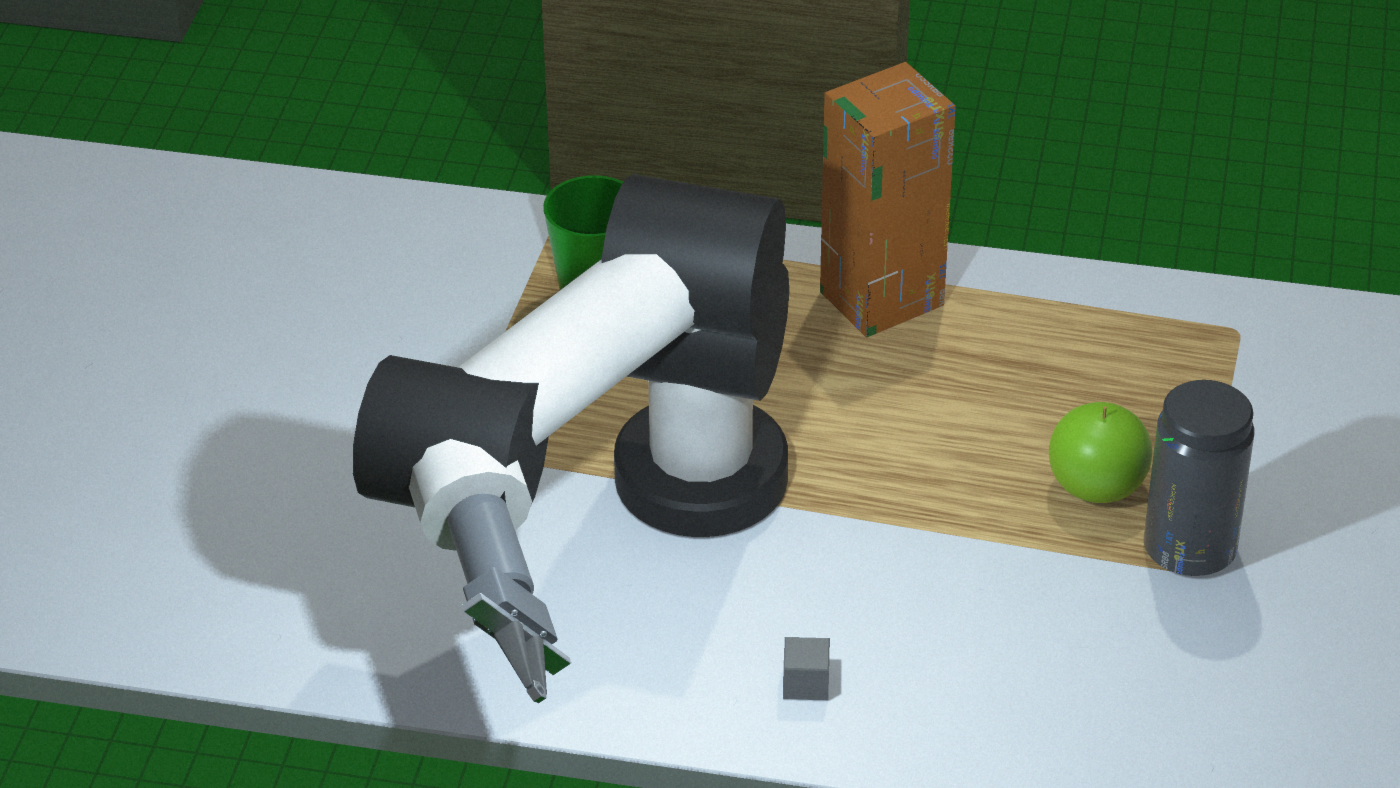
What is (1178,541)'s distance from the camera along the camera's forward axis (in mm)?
2390

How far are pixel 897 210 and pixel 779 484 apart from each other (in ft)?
0.828

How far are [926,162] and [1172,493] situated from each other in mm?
352

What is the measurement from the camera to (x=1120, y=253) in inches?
164.46

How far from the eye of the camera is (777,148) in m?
4.159

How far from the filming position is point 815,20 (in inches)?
158.06

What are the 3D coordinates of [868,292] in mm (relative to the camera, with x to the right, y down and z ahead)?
(136, -82, 2592)

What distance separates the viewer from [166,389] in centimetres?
258.3

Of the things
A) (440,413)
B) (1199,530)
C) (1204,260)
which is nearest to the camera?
(440,413)

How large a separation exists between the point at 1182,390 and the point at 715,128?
1861 millimetres

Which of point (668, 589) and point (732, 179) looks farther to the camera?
point (732, 179)

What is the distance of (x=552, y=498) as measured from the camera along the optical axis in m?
2.486

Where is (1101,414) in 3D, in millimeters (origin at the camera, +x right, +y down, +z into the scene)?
(305, 16, 2445)

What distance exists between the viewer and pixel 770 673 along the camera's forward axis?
2.346m

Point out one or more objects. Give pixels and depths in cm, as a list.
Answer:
- box (886, 198): 253.7 cm
- block (806, 668): 230.4 cm

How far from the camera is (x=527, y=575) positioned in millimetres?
2159

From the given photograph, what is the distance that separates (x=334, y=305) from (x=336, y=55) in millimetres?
1911

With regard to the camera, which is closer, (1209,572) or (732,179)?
(1209,572)
